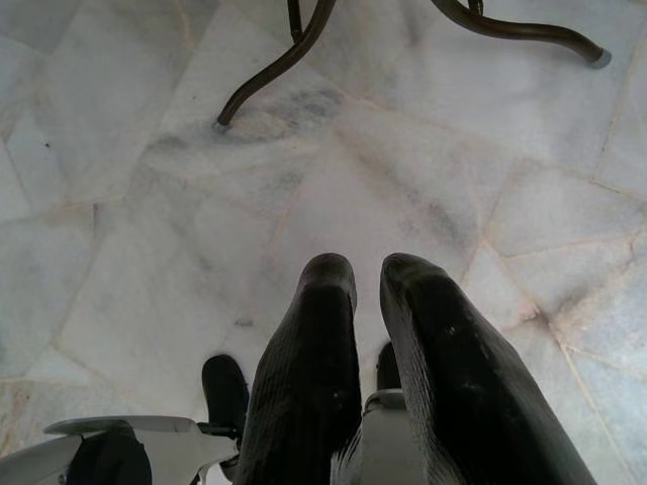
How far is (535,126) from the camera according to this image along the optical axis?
25.73 inches

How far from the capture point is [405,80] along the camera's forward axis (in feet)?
2.343

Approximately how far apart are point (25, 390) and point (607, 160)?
1096 millimetres

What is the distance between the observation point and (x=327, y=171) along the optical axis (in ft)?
2.352

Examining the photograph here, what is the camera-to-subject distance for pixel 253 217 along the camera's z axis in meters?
0.730

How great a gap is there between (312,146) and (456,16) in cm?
30.6

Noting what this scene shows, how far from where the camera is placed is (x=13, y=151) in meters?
0.893

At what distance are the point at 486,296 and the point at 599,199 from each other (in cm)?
22.6

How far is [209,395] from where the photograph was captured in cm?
65.8

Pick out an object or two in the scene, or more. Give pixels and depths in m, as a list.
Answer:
- pale tiled floor (132,232): 0.779 m

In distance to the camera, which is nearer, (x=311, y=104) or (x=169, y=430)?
(x=169, y=430)

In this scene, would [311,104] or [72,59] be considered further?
[72,59]

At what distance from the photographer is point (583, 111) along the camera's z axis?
0.642m

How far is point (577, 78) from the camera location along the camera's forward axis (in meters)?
0.653

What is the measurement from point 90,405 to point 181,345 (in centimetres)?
21.0

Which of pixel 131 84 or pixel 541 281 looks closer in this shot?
pixel 541 281

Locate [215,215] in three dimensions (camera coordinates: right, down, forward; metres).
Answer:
(-0.198, -0.040, 0.746)

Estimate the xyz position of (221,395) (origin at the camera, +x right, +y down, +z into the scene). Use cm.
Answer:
(-16.3, 25.4, 64.9)
